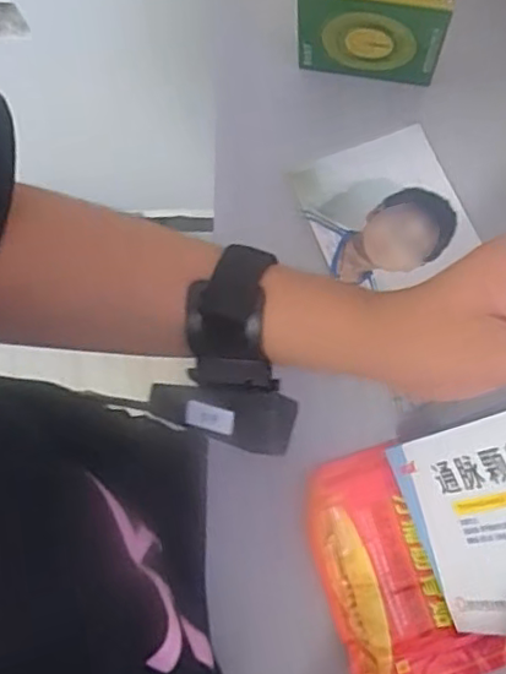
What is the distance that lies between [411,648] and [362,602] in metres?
0.036

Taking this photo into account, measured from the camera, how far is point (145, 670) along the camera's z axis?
32.0 centimetres

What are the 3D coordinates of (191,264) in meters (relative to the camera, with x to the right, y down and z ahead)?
(-0.027, -0.036, 0.336)

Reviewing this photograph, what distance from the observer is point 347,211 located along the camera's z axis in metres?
0.459

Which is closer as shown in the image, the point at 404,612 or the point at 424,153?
the point at 404,612

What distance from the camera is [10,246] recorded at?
1.058 feet

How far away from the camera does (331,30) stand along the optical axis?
1.403 ft

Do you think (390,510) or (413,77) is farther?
(413,77)

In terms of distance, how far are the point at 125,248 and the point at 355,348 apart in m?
0.118

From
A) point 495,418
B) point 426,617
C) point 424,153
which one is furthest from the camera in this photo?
point 424,153

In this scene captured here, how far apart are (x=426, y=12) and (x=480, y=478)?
0.895 ft

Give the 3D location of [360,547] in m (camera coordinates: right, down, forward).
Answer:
(0.066, 0.122, 0.419)

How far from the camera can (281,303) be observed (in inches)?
12.86

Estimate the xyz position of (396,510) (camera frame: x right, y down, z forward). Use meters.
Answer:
(0.089, 0.103, 0.421)

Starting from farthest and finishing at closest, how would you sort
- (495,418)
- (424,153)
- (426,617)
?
1. (424,153)
2. (426,617)
3. (495,418)

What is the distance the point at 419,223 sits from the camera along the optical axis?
1.490ft

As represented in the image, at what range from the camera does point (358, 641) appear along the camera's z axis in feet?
1.329

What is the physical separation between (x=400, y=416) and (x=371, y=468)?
0.123 ft

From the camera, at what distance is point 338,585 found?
41.6 centimetres

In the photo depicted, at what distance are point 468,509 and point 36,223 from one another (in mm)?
258

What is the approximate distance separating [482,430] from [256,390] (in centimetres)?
11.3

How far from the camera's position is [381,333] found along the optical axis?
0.314 metres

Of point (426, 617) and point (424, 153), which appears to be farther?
point (424, 153)
